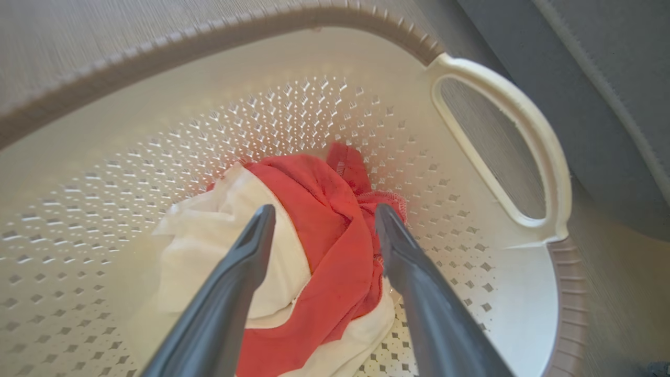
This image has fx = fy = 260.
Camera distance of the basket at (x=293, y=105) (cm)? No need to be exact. About 18 cm.
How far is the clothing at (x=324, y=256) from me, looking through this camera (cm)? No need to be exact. Looks like 19 cm.
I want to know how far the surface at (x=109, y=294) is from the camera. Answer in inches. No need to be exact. It's roughly 8 in from the lens.
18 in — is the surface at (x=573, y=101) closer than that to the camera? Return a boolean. True
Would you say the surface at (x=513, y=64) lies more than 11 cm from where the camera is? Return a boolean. True
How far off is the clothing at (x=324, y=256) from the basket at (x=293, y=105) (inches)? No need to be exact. It's about 4 in.
